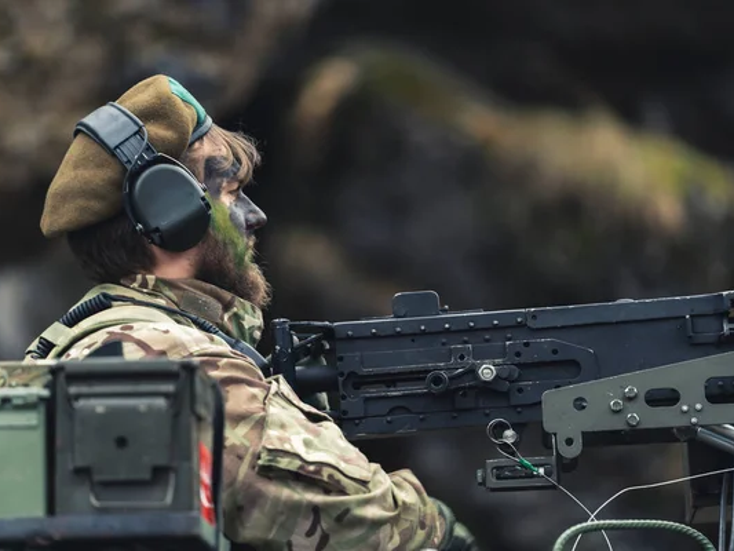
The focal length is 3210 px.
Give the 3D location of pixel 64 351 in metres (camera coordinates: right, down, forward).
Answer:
(-0.77, 0.19, 8.15)

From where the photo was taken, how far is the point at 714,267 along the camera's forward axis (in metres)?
21.8

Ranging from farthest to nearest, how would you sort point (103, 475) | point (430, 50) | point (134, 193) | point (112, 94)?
point (430, 50)
point (112, 94)
point (134, 193)
point (103, 475)

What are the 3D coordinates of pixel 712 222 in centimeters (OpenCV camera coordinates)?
(236, -36, 2194)

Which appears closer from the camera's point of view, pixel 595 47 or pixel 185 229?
pixel 185 229

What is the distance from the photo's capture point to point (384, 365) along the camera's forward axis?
923cm

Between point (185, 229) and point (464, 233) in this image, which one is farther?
point (464, 233)

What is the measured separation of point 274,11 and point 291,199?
238cm

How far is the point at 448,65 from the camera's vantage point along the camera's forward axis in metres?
24.5

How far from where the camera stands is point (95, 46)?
20.4 metres

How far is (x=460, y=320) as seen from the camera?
9.16 meters

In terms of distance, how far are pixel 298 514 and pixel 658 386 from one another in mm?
1423

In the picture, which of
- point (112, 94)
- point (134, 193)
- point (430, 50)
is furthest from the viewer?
point (430, 50)

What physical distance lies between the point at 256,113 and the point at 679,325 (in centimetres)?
1463

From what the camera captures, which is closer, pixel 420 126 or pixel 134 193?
pixel 134 193

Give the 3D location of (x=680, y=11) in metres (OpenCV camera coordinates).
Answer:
(2.37, -1.99, 24.27)

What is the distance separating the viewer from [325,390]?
9367 millimetres

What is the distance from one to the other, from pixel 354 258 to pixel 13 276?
252 cm

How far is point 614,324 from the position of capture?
9063 millimetres

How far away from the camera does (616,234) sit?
21.8 m

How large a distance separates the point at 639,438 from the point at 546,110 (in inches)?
577

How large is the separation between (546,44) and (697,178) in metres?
2.87

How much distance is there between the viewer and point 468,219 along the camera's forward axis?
22157 millimetres
